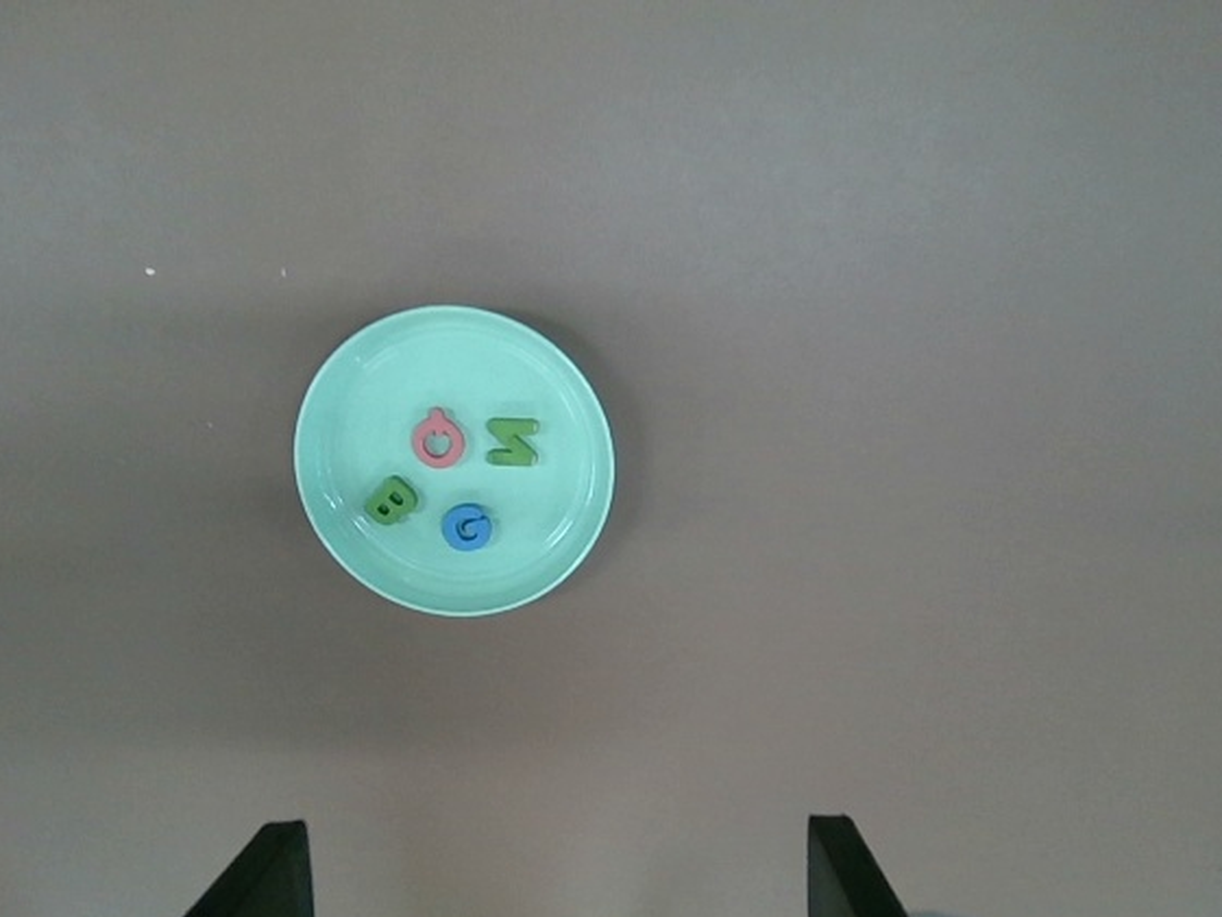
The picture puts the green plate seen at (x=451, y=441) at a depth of 0.536 metres.
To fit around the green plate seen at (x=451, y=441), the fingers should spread 0.197 metres.
